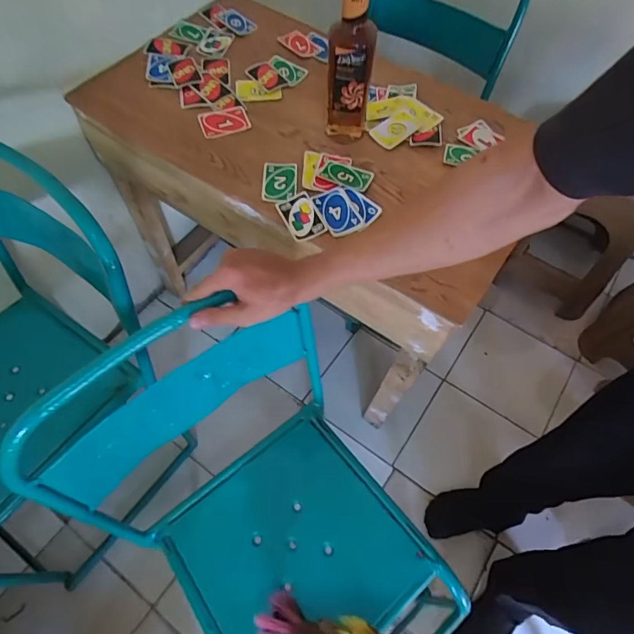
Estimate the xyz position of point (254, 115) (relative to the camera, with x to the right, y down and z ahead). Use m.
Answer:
(-0.112, -0.363, 0.782)

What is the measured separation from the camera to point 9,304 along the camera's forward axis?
898mm

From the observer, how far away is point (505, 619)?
0.963 metres

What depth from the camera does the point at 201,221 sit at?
82.6cm

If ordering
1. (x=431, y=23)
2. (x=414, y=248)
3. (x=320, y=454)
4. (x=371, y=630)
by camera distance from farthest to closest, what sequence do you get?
(x=431, y=23) → (x=320, y=454) → (x=371, y=630) → (x=414, y=248)

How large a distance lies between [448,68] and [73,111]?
0.838 meters

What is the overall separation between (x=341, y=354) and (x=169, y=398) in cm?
80.9

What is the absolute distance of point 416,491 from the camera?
44.69 inches

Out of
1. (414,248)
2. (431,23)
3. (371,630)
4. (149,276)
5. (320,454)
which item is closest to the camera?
(414,248)

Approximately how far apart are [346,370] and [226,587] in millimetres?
727

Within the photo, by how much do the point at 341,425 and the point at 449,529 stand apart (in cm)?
36.4

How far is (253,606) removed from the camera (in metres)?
0.649

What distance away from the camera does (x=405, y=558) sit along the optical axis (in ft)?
2.204

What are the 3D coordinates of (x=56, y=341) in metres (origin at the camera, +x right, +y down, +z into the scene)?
(-0.497, 0.047, 0.828)

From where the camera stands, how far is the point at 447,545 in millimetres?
1039

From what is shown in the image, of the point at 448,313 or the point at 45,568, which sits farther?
the point at 45,568

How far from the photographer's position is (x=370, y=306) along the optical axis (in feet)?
2.236

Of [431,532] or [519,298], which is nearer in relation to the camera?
[431,532]

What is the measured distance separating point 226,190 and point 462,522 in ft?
3.110

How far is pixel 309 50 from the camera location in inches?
34.22

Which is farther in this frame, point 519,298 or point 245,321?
point 519,298

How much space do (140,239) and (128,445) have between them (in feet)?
2.377

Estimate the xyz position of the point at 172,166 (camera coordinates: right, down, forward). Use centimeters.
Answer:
(-24.6, -25.6, 74.0)
